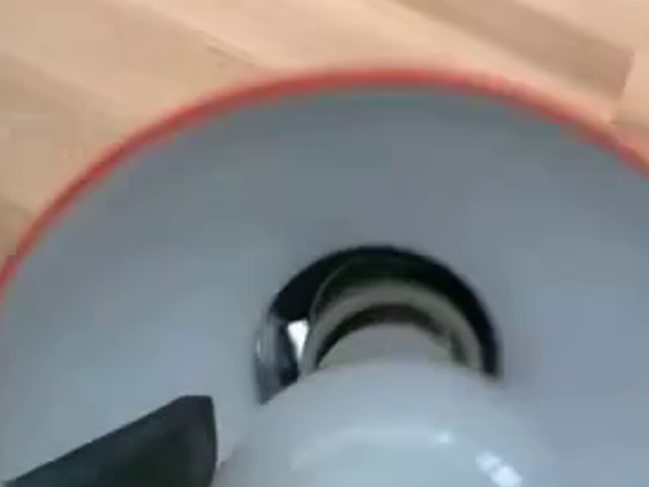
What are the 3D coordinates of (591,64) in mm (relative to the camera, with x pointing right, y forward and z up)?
(113, 314, 75)

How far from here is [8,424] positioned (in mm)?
133

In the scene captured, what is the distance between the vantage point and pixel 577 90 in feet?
1.006

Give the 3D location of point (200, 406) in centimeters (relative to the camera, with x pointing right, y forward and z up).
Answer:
(-1.6, 10.2, -2.2)

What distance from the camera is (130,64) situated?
286mm

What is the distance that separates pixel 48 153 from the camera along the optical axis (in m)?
0.264

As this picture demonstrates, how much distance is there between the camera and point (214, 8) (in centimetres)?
30.4

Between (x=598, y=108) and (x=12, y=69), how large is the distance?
0.219 metres

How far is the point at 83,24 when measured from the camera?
0.292m

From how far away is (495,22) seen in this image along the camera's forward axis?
0.319m

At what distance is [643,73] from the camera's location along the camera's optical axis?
31.6 cm

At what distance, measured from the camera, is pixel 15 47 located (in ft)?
0.929

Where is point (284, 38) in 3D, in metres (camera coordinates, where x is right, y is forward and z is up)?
(-0.014, 0.301, 0.078)
